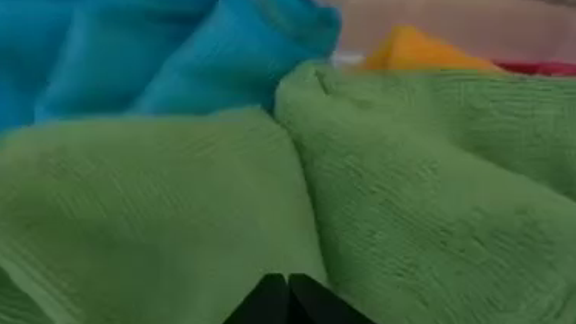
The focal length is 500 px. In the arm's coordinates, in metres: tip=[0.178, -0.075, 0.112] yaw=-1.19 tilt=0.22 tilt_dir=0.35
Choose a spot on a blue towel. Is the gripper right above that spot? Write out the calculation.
Blue towel: pixel (136, 27)
Where the gripper would land: (267, 223)
Gap right in the image ≈ -0.045 m
Gap up in the image ≈ 0.073 m
Image right, in the arm's axes = (cos(yaw), sin(yaw)) = (cos(-1.19), sin(-1.19)) = (0.372, -0.928)
Image up, in the arm's axes = (-sin(yaw), cos(yaw)) = (0.928, 0.372)
Move = gap right × image right + gap up × image up = -0.045 × (0.372, -0.928) + 0.073 × (0.928, 0.372) = (0.051, 0.069) m
Target = tip + move = (0.178, -0.075) + (0.051, 0.069) = (0.229, -0.006) m
Distance to move = √(0.051² + 0.069²) = 0.086 m
Lined up (within 0.02 m)? 0.086 ≥ 0.02, so no
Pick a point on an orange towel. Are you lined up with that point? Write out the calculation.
Orange towel: pixel (415, 47)
Where the gripper would land: (267, 223)
Gap right in the image ≈ 0.045 m
Gap up in the image ≈ 0.067 m
Image right, in the arm's axes = (cos(yaw), sin(yaw)) = (cos(-1.19), sin(-1.19)) = (0.372, -0.928)
Image up, in the arm's axes = (-sin(yaw), cos(yaw)) = (0.928, 0.372)
Move = gap right × image right + gap up × image up = 0.045 × (0.372, -0.928) + 0.067 × (0.928, 0.372) = (0.079, -0.017) m
Target = tip + move = (0.178, -0.075) + (0.079, -0.017) = (0.257, -0.092) m
Distance to move = √(0.079² + (-0.017)²) = 0.081 m
Lined up (within 0.02 m)? 0.081 ≥ 0.02, so no
